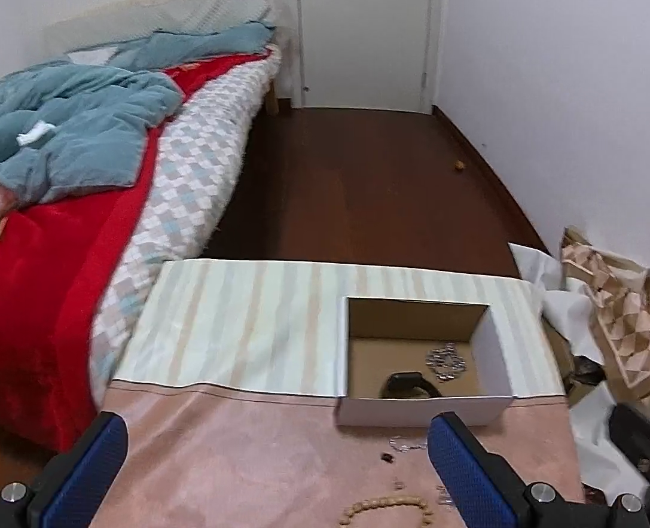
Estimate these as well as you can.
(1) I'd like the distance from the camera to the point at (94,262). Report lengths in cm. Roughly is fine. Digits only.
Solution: 43
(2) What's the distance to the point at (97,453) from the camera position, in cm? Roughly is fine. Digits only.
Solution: 7
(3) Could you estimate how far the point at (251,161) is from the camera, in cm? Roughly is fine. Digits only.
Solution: 167
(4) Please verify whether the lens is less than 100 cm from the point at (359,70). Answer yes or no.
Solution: No.
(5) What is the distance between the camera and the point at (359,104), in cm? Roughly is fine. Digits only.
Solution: 226
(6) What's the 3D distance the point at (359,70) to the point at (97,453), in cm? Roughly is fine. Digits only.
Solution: 241
